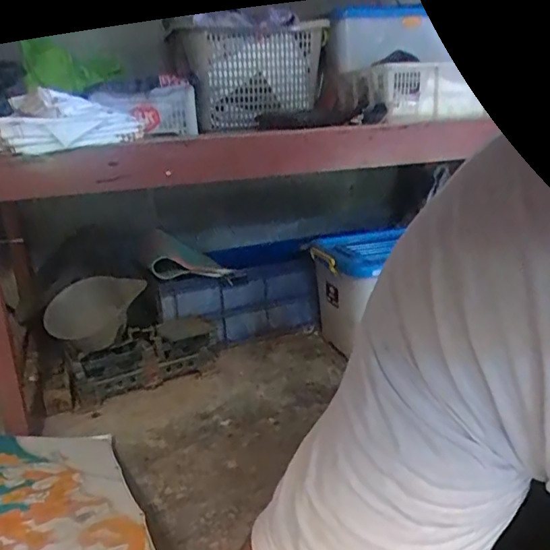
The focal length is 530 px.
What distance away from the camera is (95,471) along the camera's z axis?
114.0 centimetres

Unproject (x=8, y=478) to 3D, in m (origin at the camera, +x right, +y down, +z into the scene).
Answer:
(-0.512, 0.392, 1.024)

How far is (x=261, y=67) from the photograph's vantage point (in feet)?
5.123

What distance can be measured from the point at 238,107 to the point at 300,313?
2.423ft

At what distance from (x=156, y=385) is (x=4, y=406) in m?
0.442

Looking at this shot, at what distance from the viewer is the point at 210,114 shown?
156.6 centimetres

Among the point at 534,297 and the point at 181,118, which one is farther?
the point at 181,118

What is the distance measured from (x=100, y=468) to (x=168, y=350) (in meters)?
0.493

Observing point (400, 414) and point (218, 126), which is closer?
point (400, 414)

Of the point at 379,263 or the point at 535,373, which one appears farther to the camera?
the point at 379,263

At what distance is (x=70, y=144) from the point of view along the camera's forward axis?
3.656 ft

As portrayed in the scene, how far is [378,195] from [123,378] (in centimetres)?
115.6

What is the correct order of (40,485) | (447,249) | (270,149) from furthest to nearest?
(270,149) → (40,485) → (447,249)

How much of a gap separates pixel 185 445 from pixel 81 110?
0.830 metres

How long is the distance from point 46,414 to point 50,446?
37.4 centimetres

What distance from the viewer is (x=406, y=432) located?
0.848 ft

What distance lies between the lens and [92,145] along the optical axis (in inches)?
45.39

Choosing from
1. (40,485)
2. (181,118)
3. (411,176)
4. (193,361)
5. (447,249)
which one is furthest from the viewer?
(411,176)

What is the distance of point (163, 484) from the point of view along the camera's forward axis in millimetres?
1202

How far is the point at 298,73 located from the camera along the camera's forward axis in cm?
161.1

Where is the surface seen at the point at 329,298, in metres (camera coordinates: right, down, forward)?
(0.167, 0.071, 1.638)

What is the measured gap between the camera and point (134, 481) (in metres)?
1.220

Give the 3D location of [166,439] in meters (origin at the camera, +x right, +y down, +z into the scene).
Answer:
(-0.278, 0.419, 1.360)
